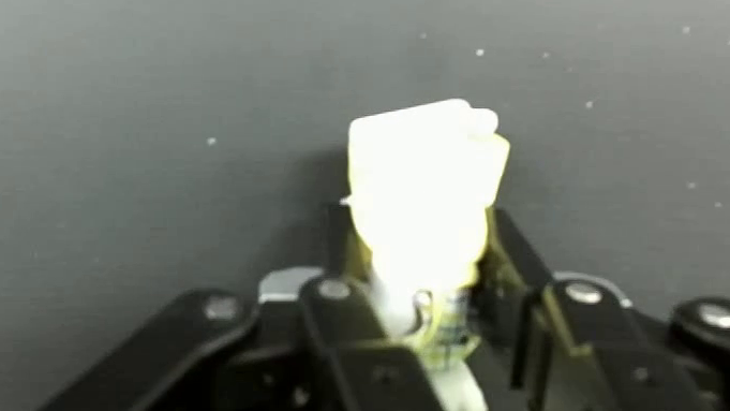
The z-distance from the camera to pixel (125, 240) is 7.1in.
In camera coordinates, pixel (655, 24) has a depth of 7.7in.
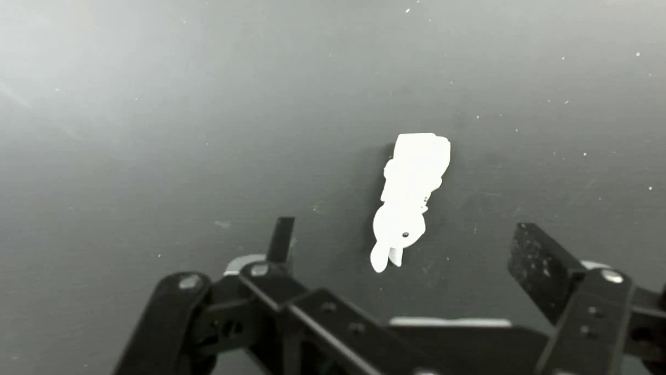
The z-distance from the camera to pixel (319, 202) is 11.4in.
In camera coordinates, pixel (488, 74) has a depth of 10.8in.
